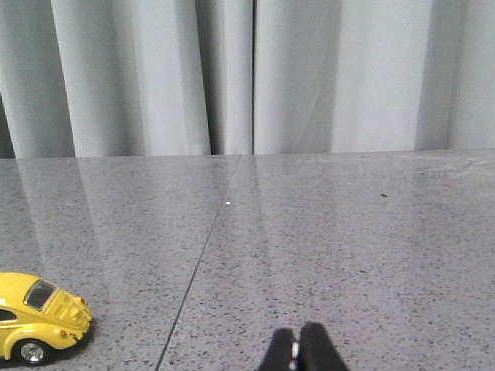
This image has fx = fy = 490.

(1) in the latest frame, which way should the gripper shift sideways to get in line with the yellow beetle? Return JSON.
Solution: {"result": "left"}
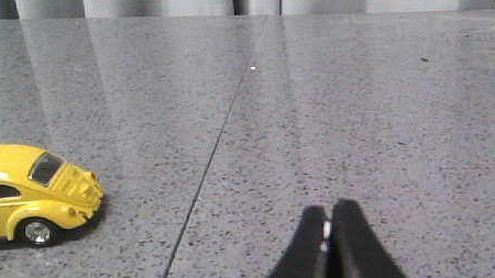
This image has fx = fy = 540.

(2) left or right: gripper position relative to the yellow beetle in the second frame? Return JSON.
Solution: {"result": "right"}
